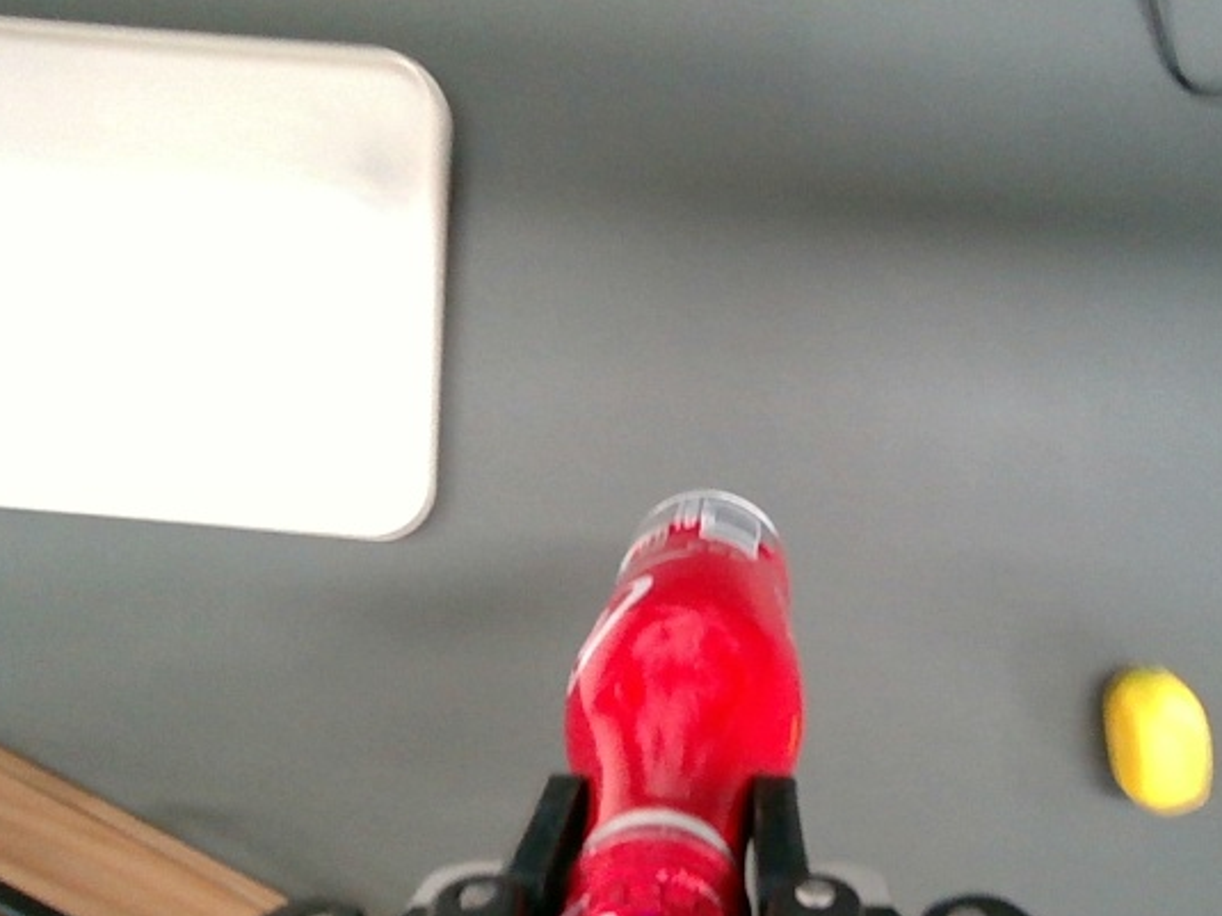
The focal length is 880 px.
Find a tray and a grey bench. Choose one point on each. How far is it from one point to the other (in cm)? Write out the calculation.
Tray: at (202, 295), depth ~ 49.0 cm
Grey bench: at (930, 343), depth ~ 49.5 cm
Gap across the image ~ 41.0 cm
Depth gap = 49.5 - 49.0 = 0.5 cm
Distance = sqrt(gap across the image**2 + depth gap**2) = sqrt(41.0**2 + 0.5**2) = 41.0 cm
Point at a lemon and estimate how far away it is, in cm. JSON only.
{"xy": [1159, 741], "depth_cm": 48.8}
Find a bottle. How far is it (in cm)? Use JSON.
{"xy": [681, 732], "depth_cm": 14.4}
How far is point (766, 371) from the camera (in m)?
0.497
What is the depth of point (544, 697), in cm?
52.5
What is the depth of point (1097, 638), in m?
0.520
